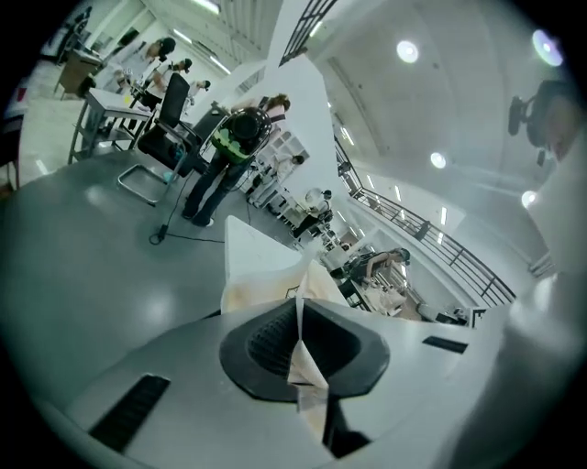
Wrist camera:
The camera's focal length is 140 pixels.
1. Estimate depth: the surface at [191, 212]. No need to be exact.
approximately 1.17 m
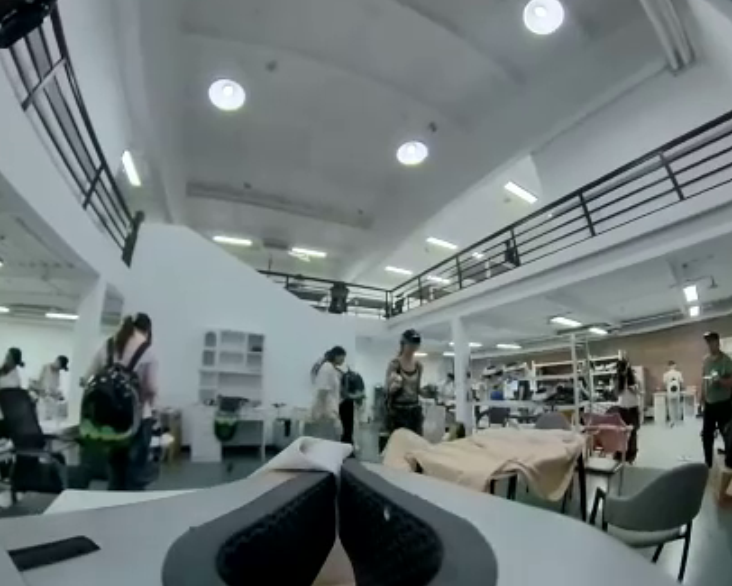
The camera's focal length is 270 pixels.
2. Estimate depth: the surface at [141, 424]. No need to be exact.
approximately 1.24 m
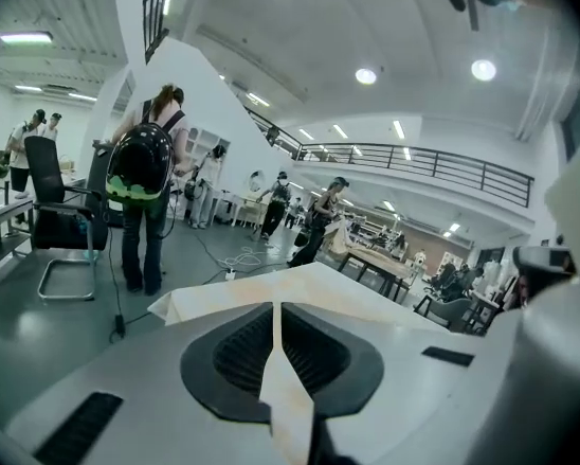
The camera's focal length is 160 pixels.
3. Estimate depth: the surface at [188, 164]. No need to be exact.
approximately 2.61 m
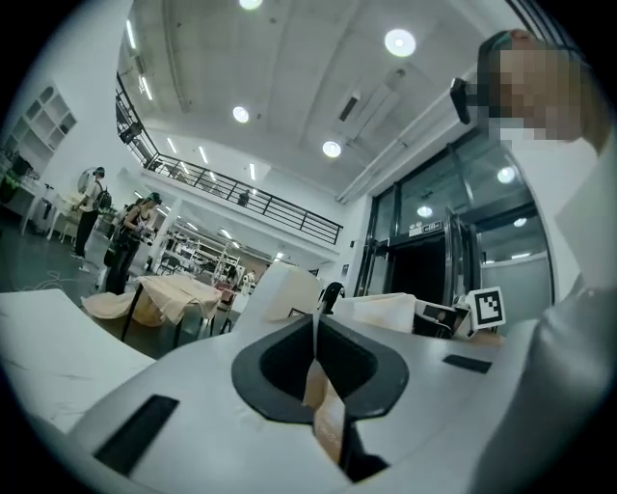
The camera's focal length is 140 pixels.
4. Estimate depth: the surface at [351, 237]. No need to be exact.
approximately 4.14 m
